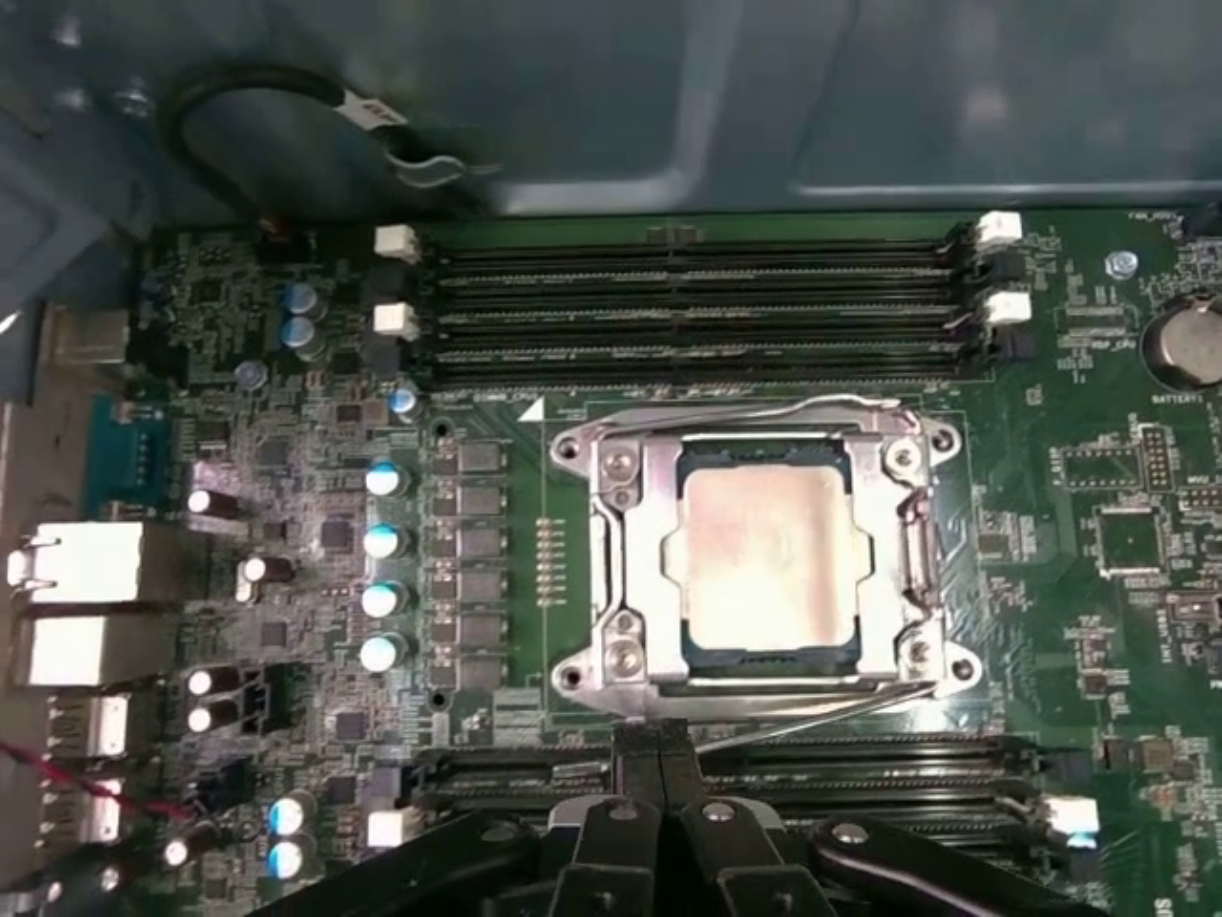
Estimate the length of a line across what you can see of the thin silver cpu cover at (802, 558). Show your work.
Actual size ≈ 8.2 cm
Endpoints: (591, 572), (934, 550)
Size in pixels = √((934 − 591)² + (572 − 550)²) = 344 px
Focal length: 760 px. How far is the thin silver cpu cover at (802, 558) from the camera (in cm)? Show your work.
Distance = focal length × actual size ÷ size in pixels = 760 × 8.2 ÷ 344 = 18.1 cm
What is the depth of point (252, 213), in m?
0.180
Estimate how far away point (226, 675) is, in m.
0.176
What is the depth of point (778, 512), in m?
0.180
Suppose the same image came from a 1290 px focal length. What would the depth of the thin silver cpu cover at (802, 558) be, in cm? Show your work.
Distance = focal length × actual size ÷ size in pixels = 1290 × 8.2 ÷ 344 = 30.7 cm
